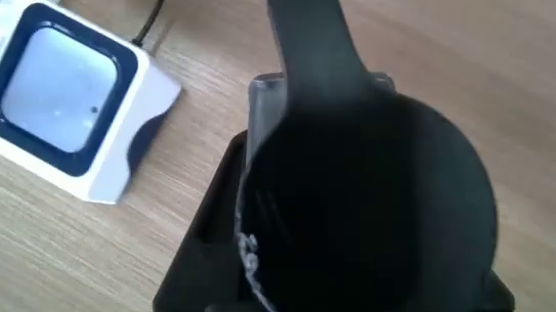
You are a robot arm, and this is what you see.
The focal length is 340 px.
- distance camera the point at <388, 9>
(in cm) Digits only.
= 28.0
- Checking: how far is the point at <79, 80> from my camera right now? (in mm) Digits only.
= 208
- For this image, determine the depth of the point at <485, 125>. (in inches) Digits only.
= 10.5
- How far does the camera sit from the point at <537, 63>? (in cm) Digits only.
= 27.3
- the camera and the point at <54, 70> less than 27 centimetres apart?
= Yes.
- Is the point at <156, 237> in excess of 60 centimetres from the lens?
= No.
